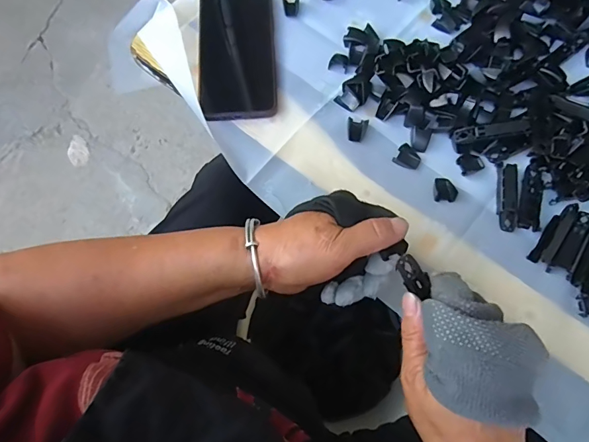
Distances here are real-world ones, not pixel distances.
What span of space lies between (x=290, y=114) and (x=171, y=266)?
20.3 centimetres

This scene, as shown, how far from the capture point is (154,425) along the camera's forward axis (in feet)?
0.714

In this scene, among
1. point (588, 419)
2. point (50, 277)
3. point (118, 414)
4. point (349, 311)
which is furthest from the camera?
point (349, 311)

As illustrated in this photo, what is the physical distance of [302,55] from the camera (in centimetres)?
43.7

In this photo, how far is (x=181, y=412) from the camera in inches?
9.13

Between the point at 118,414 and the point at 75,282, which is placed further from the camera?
the point at 75,282

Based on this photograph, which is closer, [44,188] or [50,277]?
[50,277]

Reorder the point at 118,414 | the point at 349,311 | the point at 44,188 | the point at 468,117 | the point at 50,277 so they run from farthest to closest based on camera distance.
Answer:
the point at 44,188 → the point at 349,311 → the point at 468,117 → the point at 50,277 → the point at 118,414

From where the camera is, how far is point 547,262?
0.355m

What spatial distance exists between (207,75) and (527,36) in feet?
1.120

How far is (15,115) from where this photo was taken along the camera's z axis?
0.947 meters

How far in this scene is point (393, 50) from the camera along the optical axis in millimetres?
415

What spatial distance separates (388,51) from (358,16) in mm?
73

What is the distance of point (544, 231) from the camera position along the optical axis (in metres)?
0.367

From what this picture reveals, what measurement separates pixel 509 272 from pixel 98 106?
93.2 centimetres

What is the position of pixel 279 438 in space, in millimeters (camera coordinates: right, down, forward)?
(-9, 128, 250)

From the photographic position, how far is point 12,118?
37.18 inches

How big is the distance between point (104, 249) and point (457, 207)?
11.51 inches

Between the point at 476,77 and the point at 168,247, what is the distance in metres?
0.329

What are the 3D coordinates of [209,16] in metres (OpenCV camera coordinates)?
(-0.096, -0.232, 0.478)

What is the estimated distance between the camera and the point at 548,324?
0.345m

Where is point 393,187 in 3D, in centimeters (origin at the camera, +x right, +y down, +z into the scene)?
(9.1, -3.1, 38.9)

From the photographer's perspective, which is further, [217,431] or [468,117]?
[468,117]
